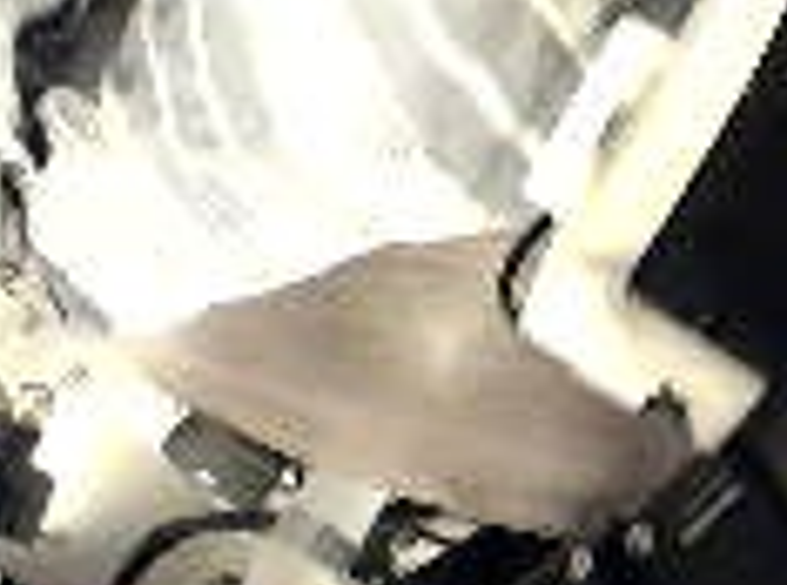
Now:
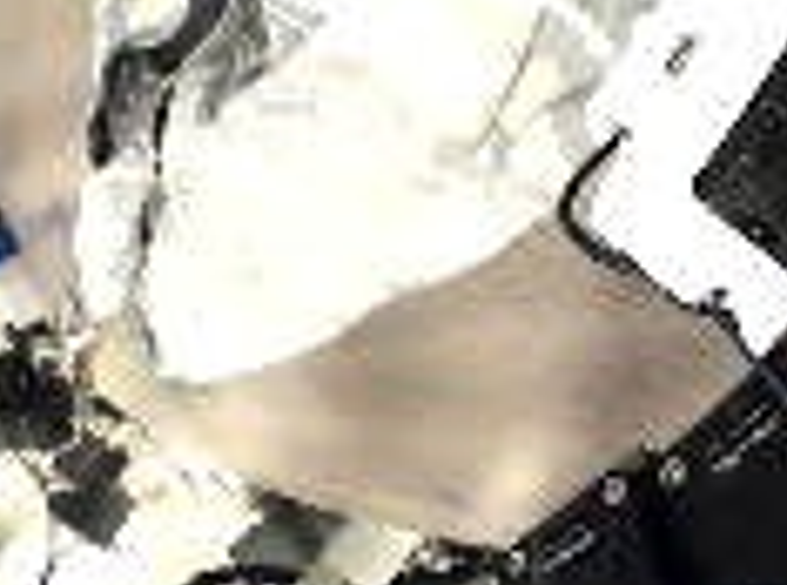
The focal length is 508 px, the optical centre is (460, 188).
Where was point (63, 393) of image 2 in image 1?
out of view
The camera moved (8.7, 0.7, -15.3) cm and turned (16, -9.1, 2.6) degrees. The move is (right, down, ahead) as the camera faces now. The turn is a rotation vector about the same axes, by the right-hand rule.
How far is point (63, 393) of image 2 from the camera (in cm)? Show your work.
Match in image 1: out of view, so can't triangulate
Estimated depth ≈ 39.8 cm
